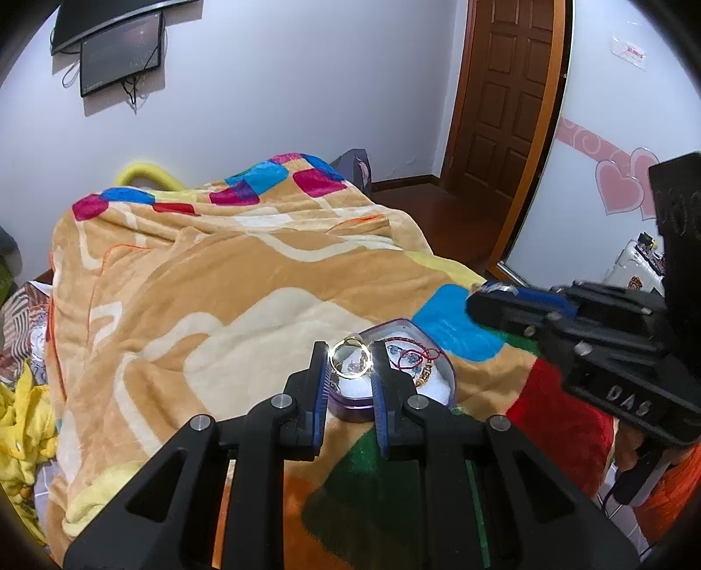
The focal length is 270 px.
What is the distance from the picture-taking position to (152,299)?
0.795 ft

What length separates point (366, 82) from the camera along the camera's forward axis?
1.263 metres

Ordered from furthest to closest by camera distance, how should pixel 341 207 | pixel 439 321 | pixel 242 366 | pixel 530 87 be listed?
pixel 530 87, pixel 341 207, pixel 439 321, pixel 242 366

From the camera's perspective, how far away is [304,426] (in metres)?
0.073

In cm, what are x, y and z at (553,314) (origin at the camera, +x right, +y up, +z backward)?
(9.1, -1.4, -9.6)

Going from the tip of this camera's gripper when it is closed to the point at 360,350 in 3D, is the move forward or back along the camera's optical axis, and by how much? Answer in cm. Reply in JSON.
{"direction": "forward", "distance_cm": 9.3}

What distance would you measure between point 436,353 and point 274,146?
54.71 inches

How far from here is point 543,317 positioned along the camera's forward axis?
0.099 m

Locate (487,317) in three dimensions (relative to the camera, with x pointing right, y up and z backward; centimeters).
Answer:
(6.9, -1.7, -12.3)

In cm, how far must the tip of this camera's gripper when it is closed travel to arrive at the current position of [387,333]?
11.2

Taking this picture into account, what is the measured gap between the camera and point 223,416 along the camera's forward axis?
0.595 ft

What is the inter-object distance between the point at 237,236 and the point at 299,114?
1.219 metres

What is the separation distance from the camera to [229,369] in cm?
21.6

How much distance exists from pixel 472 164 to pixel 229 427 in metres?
2.121

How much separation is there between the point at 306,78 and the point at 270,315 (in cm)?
136.7

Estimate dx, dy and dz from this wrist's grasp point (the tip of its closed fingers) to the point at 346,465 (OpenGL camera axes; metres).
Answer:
(-0.003, -0.097, -0.032)

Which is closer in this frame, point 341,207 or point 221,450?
point 221,450

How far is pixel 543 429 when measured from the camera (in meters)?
0.166

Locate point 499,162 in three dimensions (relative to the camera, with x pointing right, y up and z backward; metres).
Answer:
(1.022, 0.828, -1.527)

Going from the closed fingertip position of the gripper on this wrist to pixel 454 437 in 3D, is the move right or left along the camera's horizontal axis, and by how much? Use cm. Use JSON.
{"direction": "right", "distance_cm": 2.9}

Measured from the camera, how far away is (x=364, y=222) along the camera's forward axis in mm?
494

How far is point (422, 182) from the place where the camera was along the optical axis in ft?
6.850

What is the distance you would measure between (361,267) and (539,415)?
0.261 meters

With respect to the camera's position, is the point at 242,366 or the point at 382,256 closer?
the point at 242,366

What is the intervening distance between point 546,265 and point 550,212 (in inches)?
9.56

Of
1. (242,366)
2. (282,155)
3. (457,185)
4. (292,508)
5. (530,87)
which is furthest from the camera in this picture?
(457,185)

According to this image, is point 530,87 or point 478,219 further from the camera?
point 478,219
